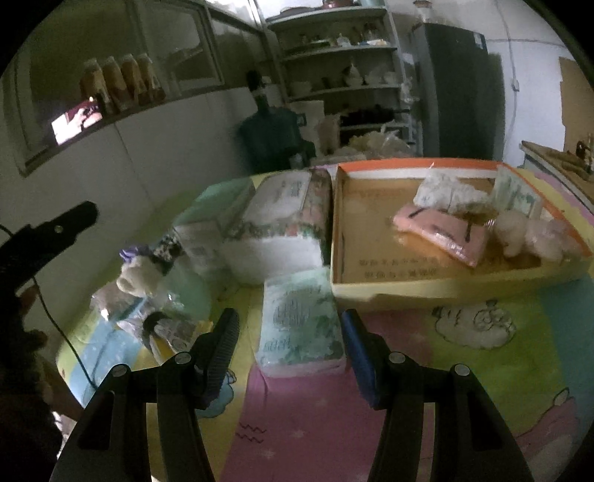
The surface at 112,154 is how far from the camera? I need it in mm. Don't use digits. three hundred fifty-three millimetres
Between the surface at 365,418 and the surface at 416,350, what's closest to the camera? the surface at 365,418
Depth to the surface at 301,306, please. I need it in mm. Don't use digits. one hundred forty-seven millimetres
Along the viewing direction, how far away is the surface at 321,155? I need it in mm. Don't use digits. one thousand two hundred forty-seven millimetres
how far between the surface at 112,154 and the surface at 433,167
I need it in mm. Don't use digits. six hundred seventeen millimetres
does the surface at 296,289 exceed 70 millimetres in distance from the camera yes
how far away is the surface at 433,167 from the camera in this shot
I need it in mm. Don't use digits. two hundred seventy-three millimetres
